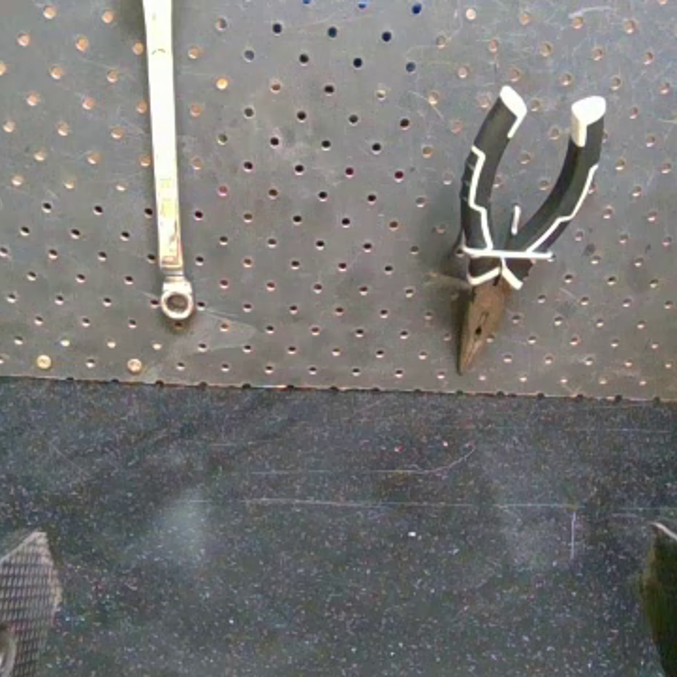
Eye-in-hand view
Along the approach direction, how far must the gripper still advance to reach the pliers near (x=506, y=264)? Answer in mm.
It's 224 mm.
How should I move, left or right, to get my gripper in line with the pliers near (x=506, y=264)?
Right for the pliers near (x=506, y=264).
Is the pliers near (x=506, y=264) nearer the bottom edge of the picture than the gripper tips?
No.
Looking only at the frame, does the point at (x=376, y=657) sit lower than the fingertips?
Yes.
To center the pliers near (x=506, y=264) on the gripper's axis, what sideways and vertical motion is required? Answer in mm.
It's 72 mm to the right and 28 mm down.
